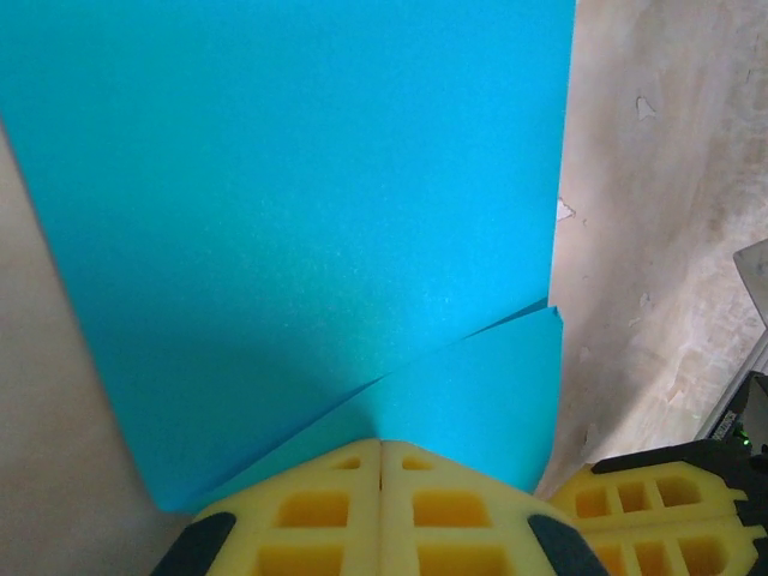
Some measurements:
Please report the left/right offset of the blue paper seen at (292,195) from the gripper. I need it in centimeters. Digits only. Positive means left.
1.3

